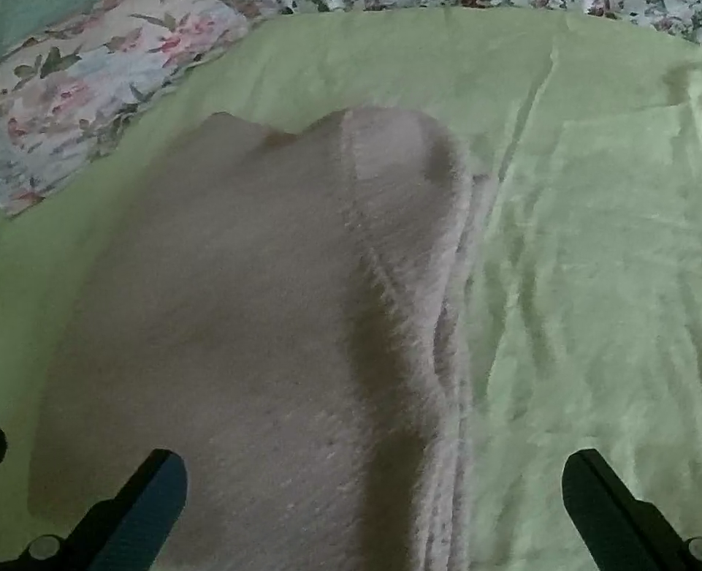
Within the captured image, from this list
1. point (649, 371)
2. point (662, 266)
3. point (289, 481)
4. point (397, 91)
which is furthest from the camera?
point (397, 91)

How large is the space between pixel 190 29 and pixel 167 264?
453mm

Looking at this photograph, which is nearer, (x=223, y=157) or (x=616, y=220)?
(x=616, y=220)

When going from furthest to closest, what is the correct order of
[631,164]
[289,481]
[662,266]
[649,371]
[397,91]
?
[397,91] > [631,164] > [662,266] > [649,371] > [289,481]

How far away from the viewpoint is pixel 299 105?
40.6 cm

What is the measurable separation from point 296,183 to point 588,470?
0.639 ft

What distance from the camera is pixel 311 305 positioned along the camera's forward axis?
0.194 meters

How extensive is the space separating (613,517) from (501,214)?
0.736 feet

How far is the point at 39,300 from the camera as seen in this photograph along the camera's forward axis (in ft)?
1.133

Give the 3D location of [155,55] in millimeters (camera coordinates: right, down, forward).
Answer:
(-255, -303, 493)

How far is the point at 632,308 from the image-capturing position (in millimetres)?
214

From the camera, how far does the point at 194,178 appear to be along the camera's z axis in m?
0.274

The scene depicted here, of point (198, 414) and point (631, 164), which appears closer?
point (198, 414)

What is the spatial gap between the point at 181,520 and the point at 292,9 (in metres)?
0.623

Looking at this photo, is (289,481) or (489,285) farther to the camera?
(489,285)

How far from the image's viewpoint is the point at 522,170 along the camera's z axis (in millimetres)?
290

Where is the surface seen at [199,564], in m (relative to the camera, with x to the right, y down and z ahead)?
(-0.063, 0.110, 0.148)

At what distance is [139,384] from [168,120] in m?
0.383

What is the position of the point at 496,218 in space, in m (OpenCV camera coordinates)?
(0.090, -0.043, 0.269)

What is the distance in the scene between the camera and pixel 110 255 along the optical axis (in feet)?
0.789

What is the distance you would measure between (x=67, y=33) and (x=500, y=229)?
0.610m

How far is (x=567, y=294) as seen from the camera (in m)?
0.227

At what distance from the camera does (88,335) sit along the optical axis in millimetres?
215
